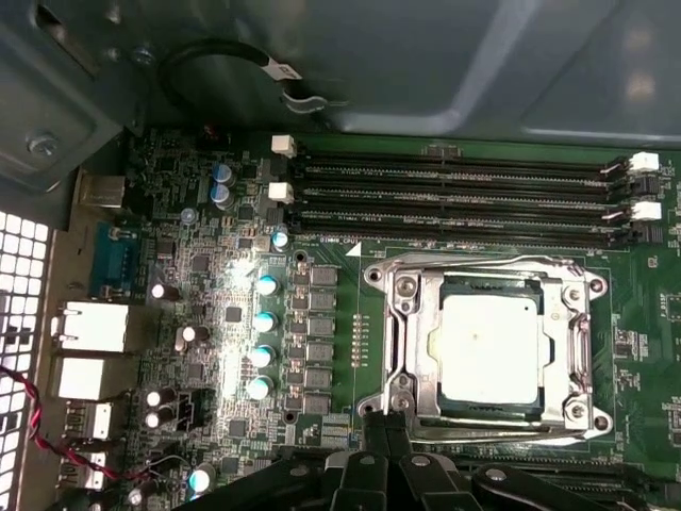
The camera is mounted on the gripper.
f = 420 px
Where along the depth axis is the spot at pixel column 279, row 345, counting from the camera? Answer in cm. 17.6 centimetres, roughly.
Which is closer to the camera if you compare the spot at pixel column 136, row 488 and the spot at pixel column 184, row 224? Going with the spot at pixel column 136, row 488.
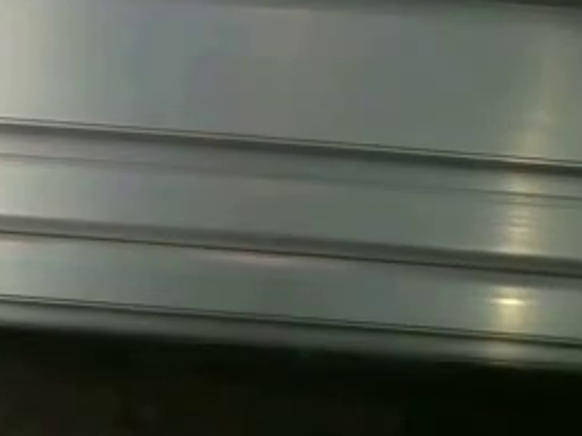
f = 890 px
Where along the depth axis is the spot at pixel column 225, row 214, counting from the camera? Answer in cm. 20.6 centimetres, roughly.
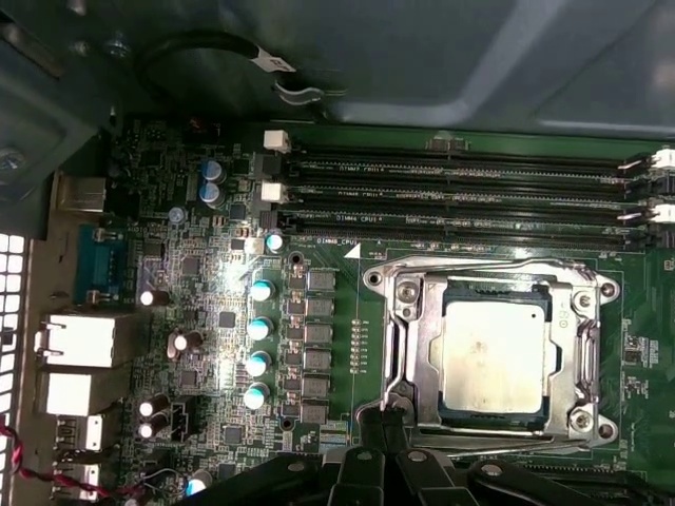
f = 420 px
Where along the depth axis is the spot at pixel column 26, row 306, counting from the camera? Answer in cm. 13.5 centimetres, roughly.
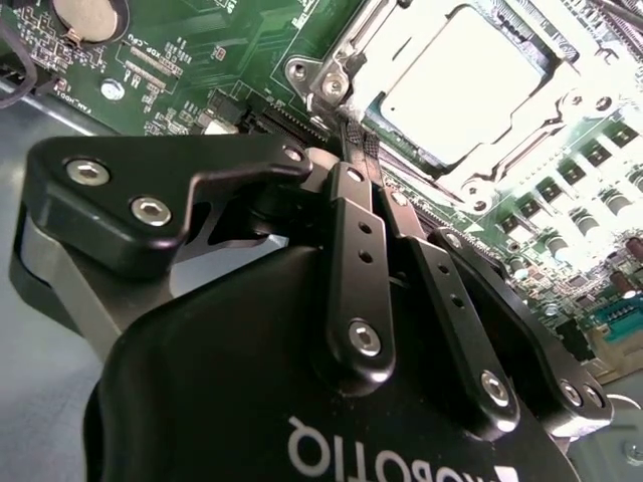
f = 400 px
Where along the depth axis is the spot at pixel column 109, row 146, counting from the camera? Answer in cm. 8.2 centimetres, roughly.
